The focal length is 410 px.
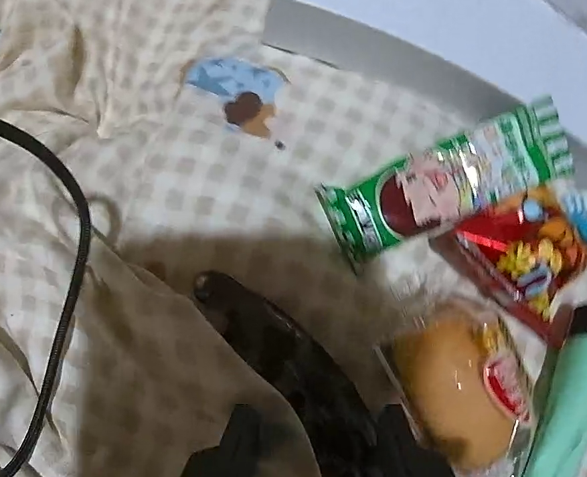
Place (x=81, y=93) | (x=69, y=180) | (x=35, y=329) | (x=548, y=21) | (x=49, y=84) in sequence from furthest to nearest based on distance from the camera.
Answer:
(x=548, y=21)
(x=81, y=93)
(x=49, y=84)
(x=69, y=180)
(x=35, y=329)

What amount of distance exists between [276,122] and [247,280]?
0.250ft

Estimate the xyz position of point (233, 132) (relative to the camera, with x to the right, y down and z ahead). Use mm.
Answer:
(-26, -47, 176)

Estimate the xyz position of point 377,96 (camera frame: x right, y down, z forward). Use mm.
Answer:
(40, -72, 194)

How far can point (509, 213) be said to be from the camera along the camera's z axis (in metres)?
0.172

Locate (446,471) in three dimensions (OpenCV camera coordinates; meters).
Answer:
(0.035, 0.052, 0.077)

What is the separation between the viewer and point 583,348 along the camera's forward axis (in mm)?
157

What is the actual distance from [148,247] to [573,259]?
191mm

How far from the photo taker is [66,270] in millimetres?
145

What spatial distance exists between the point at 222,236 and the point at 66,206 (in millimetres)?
73

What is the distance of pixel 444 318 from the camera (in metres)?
0.137

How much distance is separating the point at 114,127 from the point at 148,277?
11.6 centimetres

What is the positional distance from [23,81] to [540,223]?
0.281 m

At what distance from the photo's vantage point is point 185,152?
16.7 centimetres

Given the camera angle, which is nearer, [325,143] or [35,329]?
[35,329]

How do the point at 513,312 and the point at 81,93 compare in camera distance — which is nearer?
the point at 513,312

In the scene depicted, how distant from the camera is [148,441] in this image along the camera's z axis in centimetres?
12.2

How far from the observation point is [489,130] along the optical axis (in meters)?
0.173

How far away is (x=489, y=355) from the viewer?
0.406 ft

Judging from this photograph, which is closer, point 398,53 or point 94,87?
point 398,53

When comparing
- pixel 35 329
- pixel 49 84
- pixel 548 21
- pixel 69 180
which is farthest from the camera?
pixel 548 21

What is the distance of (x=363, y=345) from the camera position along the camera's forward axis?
154 mm

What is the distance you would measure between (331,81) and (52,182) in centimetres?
13.9
